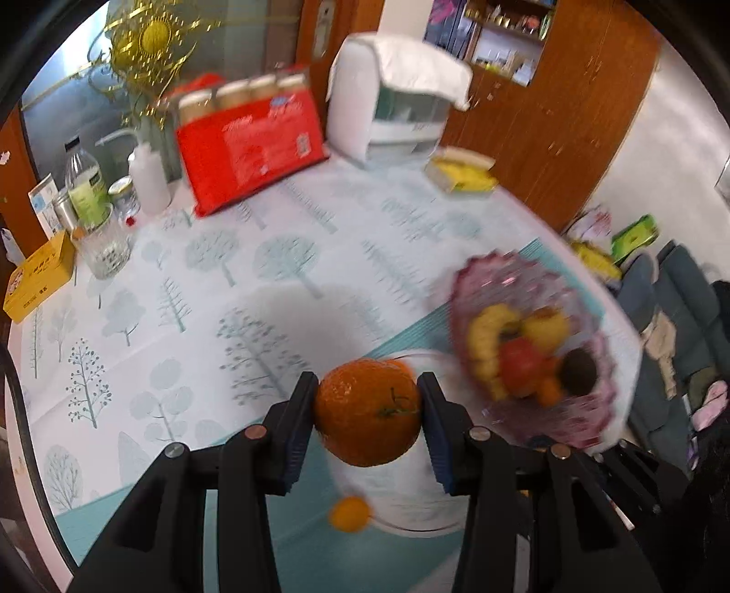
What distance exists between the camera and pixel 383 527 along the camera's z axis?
0.20 metres

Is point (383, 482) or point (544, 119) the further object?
point (544, 119)

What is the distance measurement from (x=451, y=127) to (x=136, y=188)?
220.4 cm

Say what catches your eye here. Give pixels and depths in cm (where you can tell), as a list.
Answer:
- green stem nub (392, 411): 9.2 cm
- bench (673, 304)

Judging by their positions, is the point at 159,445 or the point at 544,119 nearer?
the point at 159,445

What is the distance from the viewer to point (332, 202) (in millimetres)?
452

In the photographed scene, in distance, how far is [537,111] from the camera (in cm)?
120.9

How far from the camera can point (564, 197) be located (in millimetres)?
1387

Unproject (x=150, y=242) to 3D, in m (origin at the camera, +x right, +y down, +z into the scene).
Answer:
(-0.334, -0.105, 0.339)

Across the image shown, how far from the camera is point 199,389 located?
24.3 cm

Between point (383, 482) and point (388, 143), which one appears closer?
point (383, 482)

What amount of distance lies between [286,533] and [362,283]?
0.980 feet

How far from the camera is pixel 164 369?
0.800 ft

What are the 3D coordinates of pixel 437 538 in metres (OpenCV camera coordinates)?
(0.072, 0.221, 0.195)

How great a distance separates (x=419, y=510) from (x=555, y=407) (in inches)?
8.20

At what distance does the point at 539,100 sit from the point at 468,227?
164.9cm

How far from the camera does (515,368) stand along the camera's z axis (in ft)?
0.85

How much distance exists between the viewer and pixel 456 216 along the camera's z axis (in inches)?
19.53
